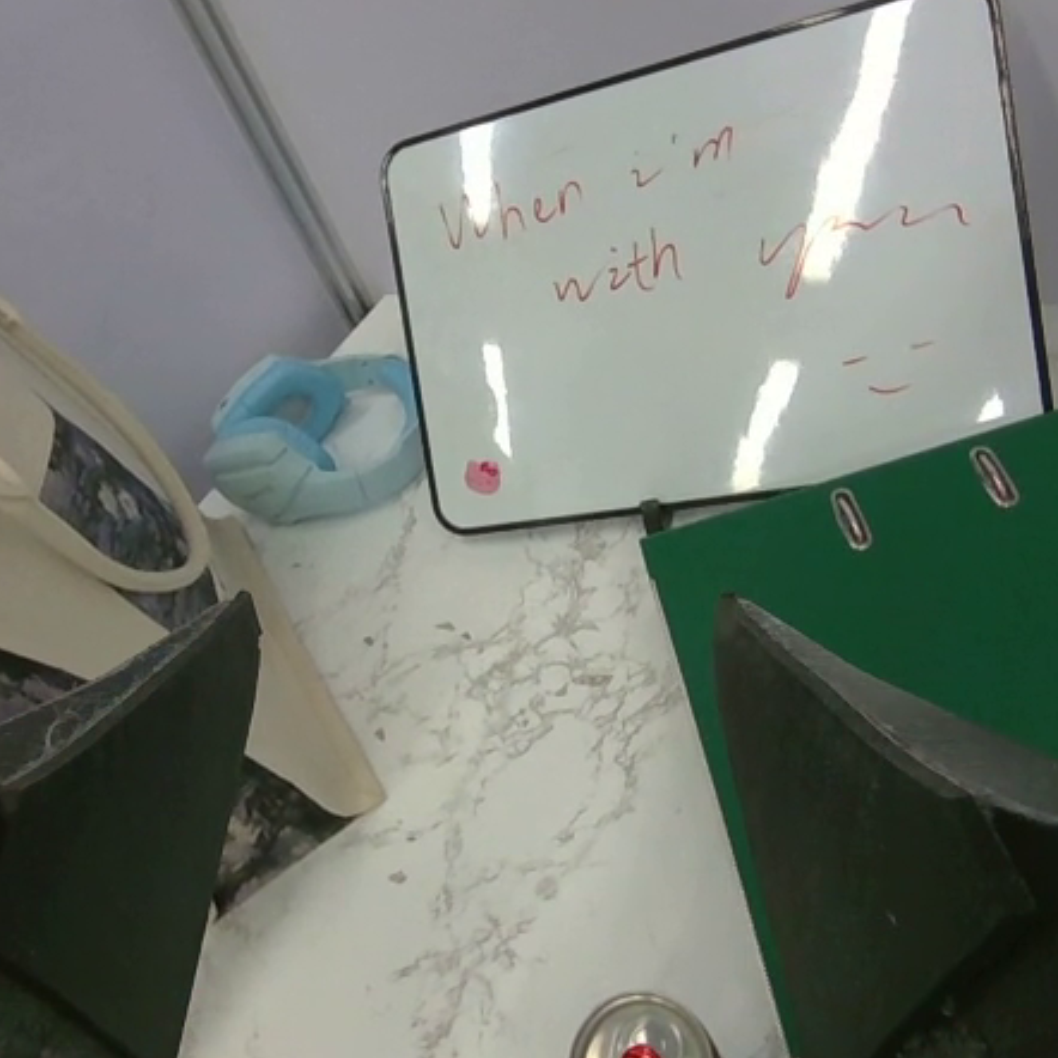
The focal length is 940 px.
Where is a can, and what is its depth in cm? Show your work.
Location: (637, 1028)
Opposite edges: (582, 1029), (704, 1029)
Apparent span = 704 - 582 = 122 px
Actual span ≈ 4.3 cm
Distance = focal length · actual span / apparent span = 940 · 4.3 / 122 = 33.1 cm
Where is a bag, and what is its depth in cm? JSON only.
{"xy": [70, 551], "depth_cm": 48.5}
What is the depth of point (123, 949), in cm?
9.5
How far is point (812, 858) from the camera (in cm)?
10.3
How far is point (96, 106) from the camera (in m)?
0.82
